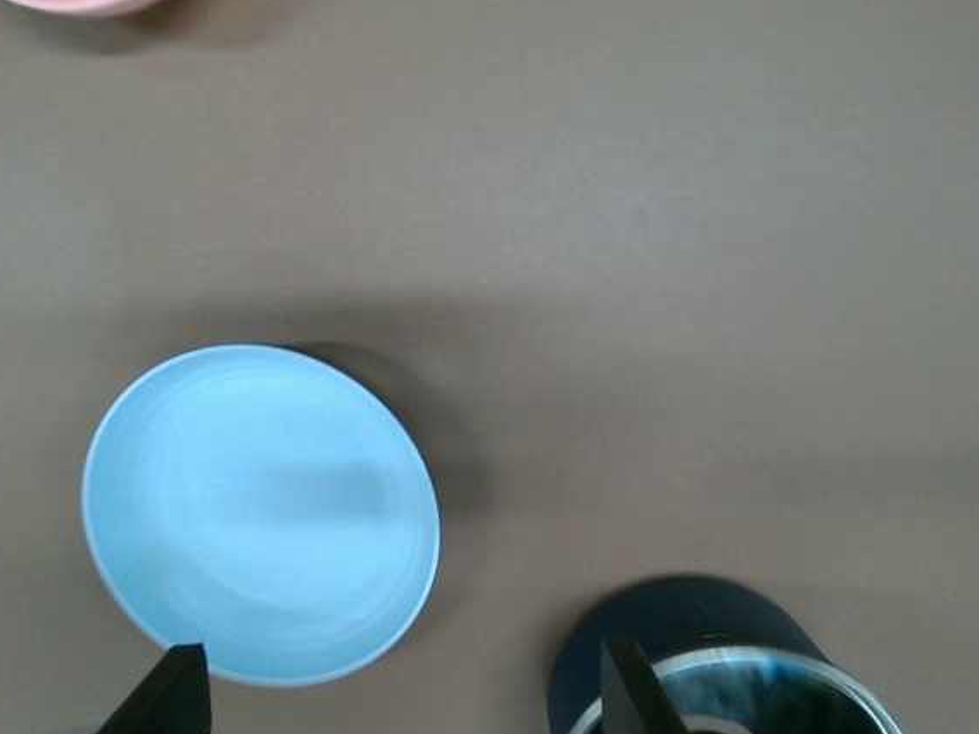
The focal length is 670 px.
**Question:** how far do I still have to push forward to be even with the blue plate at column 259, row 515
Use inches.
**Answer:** 8.7 in.

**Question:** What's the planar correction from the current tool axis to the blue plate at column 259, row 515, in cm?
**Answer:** 9.7 cm left and 2.7 cm down.

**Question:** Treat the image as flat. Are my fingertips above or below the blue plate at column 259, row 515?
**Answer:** Below.

